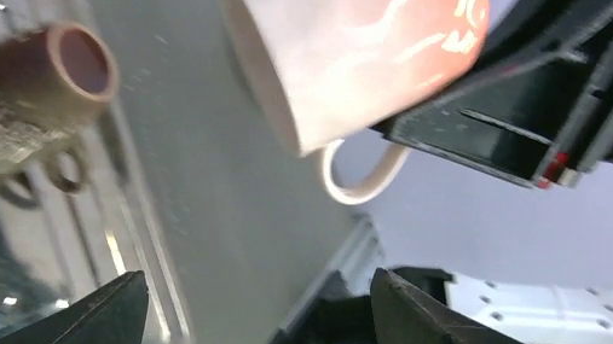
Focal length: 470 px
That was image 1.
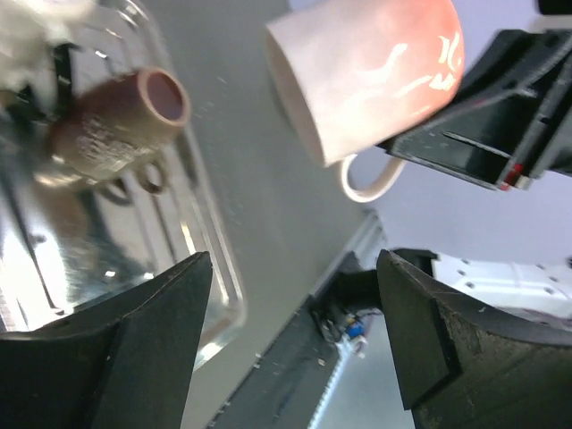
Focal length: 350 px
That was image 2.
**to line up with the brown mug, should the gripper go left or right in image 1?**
left

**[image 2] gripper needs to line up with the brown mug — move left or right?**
left

